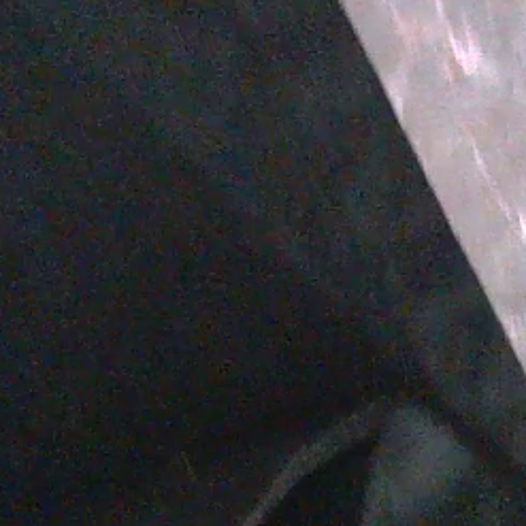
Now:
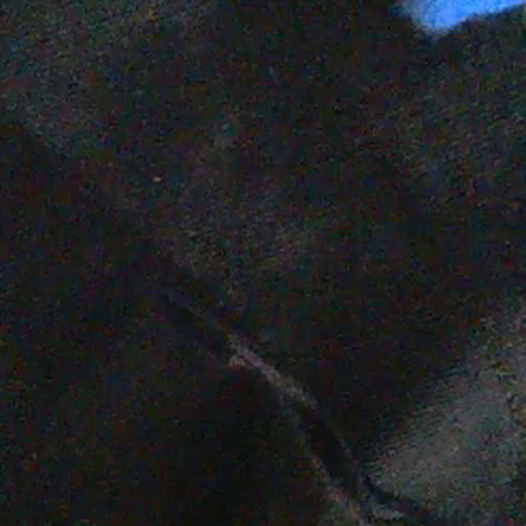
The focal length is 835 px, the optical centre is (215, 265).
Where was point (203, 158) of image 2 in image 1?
out of view
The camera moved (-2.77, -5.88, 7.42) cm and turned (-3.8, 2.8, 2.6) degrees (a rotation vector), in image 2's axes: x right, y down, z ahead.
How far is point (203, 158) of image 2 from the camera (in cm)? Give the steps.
Match in image 1: out of view, so can't triangulate
Estimated depth ≈ 9.3 cm
